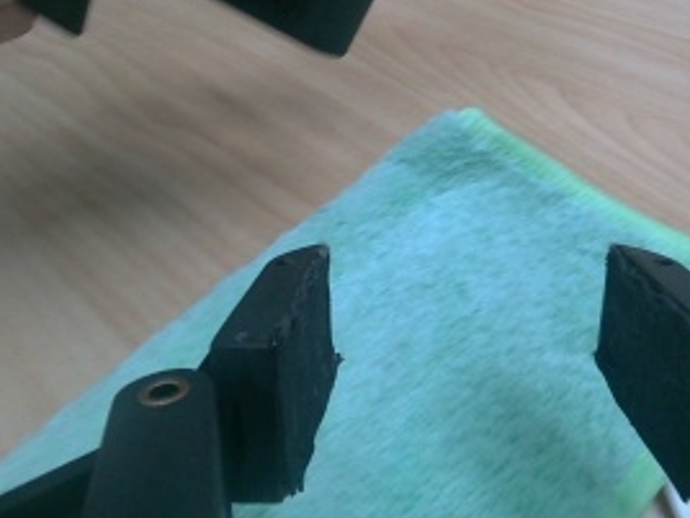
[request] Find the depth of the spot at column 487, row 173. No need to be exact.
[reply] 19 cm.
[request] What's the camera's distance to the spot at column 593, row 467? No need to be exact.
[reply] 12 cm.
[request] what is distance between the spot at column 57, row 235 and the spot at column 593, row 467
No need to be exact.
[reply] 20 cm.
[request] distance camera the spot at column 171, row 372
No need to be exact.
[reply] 8 cm.
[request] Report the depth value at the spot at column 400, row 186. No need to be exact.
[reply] 19 cm.
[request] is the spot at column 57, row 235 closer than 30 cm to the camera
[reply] Yes.
